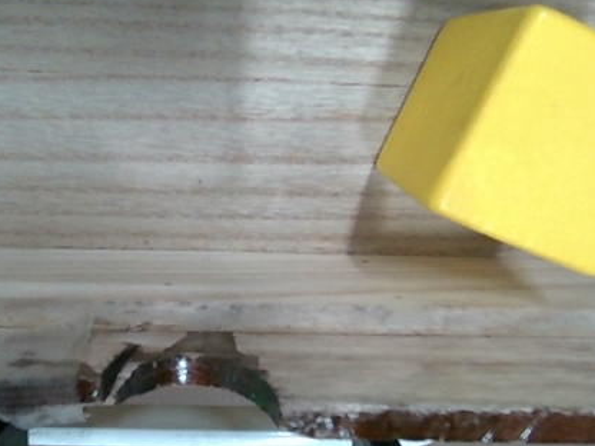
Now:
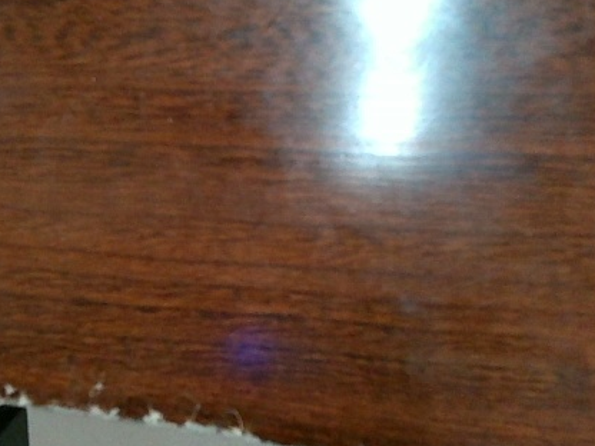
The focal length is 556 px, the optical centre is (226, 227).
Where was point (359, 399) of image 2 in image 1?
moved
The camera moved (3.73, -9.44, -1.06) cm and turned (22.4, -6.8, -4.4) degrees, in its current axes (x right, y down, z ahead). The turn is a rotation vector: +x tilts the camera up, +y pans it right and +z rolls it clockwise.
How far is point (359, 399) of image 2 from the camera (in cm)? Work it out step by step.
Match in image 1: it moved, so can't triangulate
Estimated depth ≈ 9.6 cm
